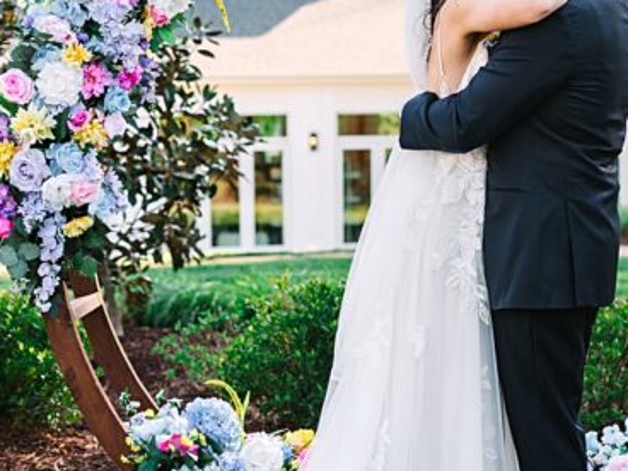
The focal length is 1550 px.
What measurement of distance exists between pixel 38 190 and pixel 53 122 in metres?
0.25

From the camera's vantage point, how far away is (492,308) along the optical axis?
4.59 metres

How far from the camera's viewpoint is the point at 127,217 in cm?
580

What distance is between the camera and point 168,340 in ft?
32.5

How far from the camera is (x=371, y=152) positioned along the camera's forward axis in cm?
2179

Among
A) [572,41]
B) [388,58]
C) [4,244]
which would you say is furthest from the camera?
[388,58]

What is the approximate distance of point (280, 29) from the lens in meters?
22.5

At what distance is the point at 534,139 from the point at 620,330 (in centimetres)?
310

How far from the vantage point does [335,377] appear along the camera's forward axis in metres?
4.74

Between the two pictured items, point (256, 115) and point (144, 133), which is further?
point (256, 115)

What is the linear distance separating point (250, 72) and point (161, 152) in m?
12.3

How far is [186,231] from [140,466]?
3.67m

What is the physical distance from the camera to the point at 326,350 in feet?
24.8

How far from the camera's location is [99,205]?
559 cm

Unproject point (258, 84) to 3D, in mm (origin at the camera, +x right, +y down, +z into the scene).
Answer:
(-740, -2055, 21279)

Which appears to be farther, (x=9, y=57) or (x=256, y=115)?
(x=256, y=115)

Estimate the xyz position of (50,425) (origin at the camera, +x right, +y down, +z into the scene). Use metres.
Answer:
(-1.31, 0.95, 7.96)

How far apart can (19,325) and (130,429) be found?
232cm

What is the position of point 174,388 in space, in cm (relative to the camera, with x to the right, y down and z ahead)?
(-79, 88, 906)

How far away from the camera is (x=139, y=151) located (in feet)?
28.3

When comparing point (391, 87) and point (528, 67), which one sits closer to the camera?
point (528, 67)

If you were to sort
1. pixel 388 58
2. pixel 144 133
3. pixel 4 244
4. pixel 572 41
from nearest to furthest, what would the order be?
1. pixel 572 41
2. pixel 4 244
3. pixel 144 133
4. pixel 388 58

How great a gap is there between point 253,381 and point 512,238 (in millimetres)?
3316
